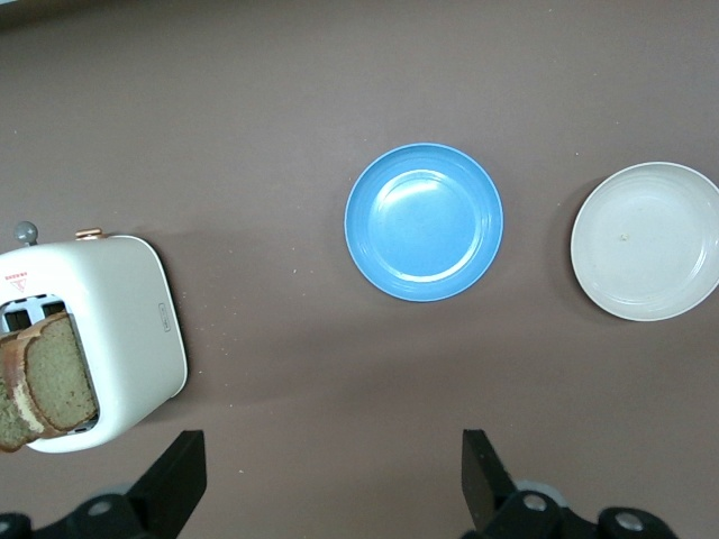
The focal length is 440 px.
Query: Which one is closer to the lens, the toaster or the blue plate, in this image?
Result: The toaster.
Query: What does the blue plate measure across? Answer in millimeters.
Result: 197 mm.
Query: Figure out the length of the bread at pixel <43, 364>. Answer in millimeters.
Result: 106 mm.
